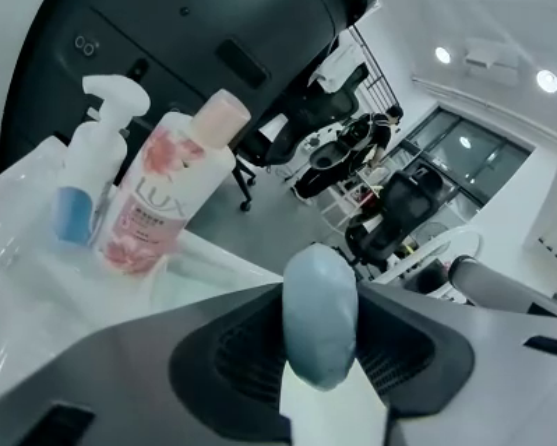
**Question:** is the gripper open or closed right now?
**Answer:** it looks closed around a pale, rounded object.

**Question:** Is the pink bottle at pixel (x=162, y=192) or is the spot at (x=496, y=181) the farther one from the camera?
**Answer:** spot at (x=496, y=181)

**Question:** Does the spot at (x=418, y=27) or the spot at (x=506, y=87) sit farther from the camera?
**Answer:** spot at (x=418, y=27)

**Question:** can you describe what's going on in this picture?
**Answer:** a gripper with black fingers has a pale bluish rounded object between them, and a lux bottle with pink flowers and a white pump-top bottle are off to the left on a shiny white surface. the view is tilted, and behind it there's a room with black office chairs, a person in dark clothes, windows and bright ceiling lights.

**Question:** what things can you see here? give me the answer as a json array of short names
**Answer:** ["lux bottle", "white pump bottle", "pale rounded object", "black gripper fingers", "office chairs", "person", "windows", "ceiling lights"]

**Question:** Estimate the camera's range to the spot at (x=426, y=190). I need it in m.
**Answer:** 1.18

**Question:** Let me check the distance from the pink bottle at pixel (x=162, y=192) to the spot at (x=251, y=281). I need it in m.
**Answer:** 0.22

